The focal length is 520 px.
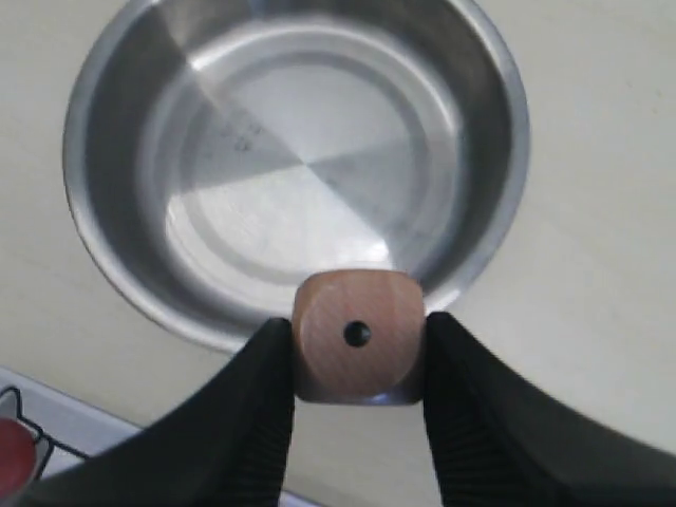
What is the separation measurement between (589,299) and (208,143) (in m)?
0.190

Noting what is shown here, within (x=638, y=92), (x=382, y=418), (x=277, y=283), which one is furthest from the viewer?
(x=638, y=92)

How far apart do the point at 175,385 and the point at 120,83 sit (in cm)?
13.2

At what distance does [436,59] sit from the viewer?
237mm

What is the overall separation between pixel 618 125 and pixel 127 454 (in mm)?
260

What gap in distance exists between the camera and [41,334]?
23.4cm

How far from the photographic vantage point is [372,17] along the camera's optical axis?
244 millimetres

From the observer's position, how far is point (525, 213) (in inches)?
9.62

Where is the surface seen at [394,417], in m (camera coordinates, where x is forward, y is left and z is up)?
(0.073, -0.008, -0.026)

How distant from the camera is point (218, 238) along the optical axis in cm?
24.0

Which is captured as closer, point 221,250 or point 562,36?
point 221,250

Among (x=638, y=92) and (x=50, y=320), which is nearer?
(x=50, y=320)

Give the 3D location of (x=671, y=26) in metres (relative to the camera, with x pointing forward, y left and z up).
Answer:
(0.263, -0.168, 0.104)

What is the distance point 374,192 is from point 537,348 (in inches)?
3.95

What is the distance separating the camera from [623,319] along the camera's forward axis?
0.235 meters

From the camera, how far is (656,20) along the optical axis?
264mm

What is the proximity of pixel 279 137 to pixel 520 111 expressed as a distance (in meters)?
0.109

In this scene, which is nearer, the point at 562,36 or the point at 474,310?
the point at 474,310

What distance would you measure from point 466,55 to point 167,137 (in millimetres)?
140

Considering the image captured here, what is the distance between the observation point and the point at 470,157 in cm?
23.1

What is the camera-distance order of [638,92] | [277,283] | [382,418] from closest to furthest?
[382,418] → [277,283] → [638,92]

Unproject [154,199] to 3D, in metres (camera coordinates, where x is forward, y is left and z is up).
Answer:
(0.240, 0.084, 0.016)

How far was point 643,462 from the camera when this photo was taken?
6.2 centimetres
